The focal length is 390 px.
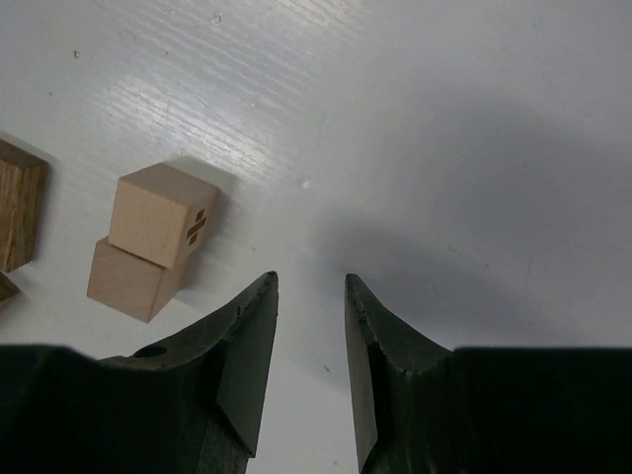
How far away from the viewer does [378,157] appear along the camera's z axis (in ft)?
0.520

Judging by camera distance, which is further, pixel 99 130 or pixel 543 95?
pixel 99 130

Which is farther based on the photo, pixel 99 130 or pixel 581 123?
pixel 99 130

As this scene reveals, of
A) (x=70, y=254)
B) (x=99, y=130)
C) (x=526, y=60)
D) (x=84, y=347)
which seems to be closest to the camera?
(x=526, y=60)

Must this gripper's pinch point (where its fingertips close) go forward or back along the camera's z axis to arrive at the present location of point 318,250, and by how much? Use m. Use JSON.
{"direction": "forward", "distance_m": 0.028}

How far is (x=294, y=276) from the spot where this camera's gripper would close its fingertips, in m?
0.036

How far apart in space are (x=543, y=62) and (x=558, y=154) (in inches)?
1.36

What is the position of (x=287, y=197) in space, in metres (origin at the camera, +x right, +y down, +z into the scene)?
(-0.016, -0.016, 0.170)

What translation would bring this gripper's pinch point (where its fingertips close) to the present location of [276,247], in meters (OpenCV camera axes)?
(-0.017, -0.013, 0.031)

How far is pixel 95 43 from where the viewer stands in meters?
0.157

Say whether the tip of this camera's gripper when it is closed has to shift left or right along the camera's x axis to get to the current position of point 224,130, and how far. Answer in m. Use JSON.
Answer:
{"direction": "left", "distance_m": 0.036}

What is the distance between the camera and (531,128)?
0.481 ft

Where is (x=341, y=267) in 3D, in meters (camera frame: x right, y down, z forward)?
(0.008, 0.015, 0.179)

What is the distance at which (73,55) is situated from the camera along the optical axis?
16.0 cm

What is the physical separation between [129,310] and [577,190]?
0.630 ft

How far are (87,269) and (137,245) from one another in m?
0.067

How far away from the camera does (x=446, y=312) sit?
0.591 ft

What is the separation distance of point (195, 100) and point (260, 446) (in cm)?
19.6

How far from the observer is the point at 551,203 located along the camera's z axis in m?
0.156

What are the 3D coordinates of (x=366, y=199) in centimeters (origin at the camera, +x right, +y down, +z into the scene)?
(1.8, -1.5, 16.6)

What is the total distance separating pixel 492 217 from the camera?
0.161 m

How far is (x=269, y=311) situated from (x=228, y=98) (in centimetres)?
8.8

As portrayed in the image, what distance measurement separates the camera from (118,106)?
165 mm

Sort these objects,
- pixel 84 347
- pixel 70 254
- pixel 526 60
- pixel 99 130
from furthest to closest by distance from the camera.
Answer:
1. pixel 84 347
2. pixel 70 254
3. pixel 99 130
4. pixel 526 60

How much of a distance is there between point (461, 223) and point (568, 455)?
0.142m

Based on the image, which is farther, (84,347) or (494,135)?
(84,347)

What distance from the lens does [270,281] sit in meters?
0.139
